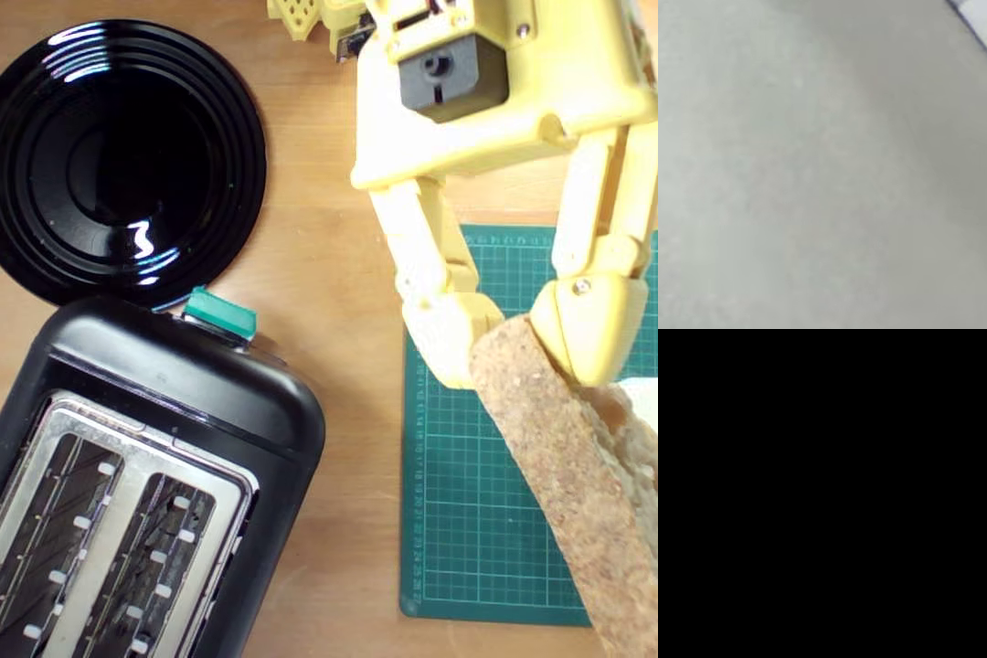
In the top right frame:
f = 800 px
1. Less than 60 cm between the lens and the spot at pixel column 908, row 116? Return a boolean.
true
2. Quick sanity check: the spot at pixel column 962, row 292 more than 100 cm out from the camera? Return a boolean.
false
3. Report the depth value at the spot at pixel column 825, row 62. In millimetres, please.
496 mm
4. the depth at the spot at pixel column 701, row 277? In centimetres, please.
40.6 cm
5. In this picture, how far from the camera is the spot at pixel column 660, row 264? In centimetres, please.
40.2 cm
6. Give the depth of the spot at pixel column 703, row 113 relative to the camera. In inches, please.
17.8 in
